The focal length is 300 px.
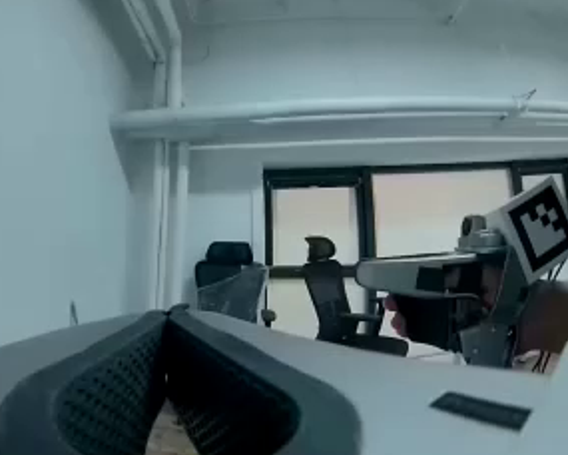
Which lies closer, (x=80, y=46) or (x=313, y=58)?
(x=80, y=46)

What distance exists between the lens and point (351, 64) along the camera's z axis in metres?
2.559

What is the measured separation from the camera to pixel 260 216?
2533mm

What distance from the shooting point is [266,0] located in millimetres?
2439

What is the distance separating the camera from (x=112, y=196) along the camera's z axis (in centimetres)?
198.6

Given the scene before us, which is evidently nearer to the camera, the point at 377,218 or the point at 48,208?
the point at 48,208

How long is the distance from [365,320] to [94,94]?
239.6 centimetres

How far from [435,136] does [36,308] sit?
3203 mm

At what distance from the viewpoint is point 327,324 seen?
2167 millimetres

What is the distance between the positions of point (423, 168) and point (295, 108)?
1647 mm

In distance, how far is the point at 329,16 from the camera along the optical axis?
2.554 metres

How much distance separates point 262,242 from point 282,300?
578 mm

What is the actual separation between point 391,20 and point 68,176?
320.4 cm

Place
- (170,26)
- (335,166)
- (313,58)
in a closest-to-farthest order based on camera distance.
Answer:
(170,26) < (313,58) < (335,166)

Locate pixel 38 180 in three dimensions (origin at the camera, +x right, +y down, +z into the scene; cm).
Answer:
(-117.2, -18.9, 112.1)

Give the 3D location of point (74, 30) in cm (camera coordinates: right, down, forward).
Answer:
(-119.4, -119.2, 125.1)

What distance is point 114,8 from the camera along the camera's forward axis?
1.738m

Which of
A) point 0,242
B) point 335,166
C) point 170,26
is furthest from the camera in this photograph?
point 335,166

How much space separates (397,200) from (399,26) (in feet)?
5.477

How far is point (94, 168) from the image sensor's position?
167.7cm

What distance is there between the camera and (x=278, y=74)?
242.3 cm

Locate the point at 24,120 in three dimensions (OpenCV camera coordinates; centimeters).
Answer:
(-116.1, -46.4, 96.4)

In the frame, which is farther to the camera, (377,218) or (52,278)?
(377,218)
